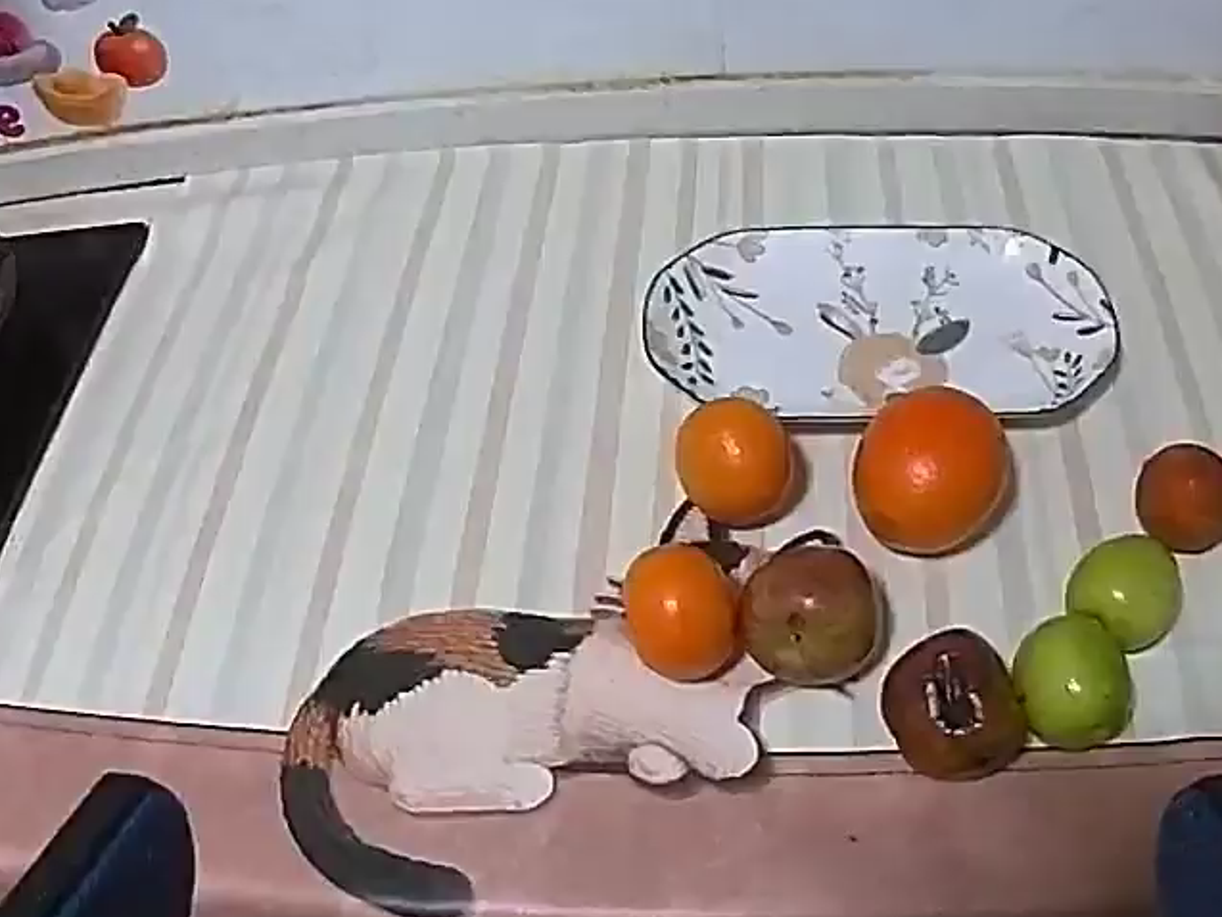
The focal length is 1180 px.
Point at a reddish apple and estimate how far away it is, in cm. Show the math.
Position in the image: (814, 614)
Endpoints: (813, 538), (813, 687)
Span in the image = 687 − 538 = 149 px
Real span ≈ 6.9 cm
Distance = focal length × real span / span in the image = 1180 × 6.9 / 149 = 54.6 cm
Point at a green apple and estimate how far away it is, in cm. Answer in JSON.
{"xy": [1073, 681], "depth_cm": 49.1}
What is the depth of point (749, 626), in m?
0.532
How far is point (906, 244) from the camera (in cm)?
72.4
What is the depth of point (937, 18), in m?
0.768
